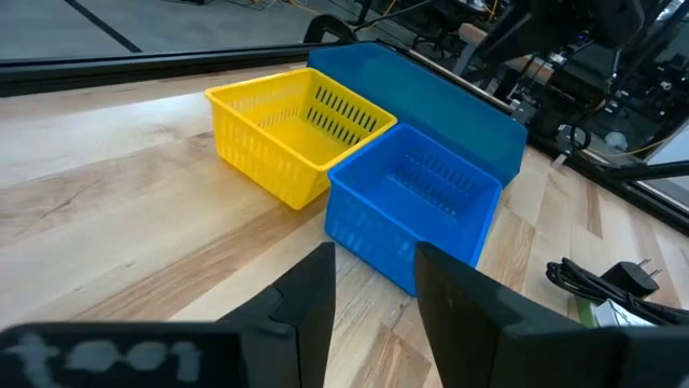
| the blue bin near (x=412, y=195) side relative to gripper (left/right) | right |
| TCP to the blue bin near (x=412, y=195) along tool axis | 24 centimeters |
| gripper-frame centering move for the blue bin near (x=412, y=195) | right by 6 centimeters, then down by 6 centimeters |
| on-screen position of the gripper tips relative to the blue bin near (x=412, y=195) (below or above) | below |
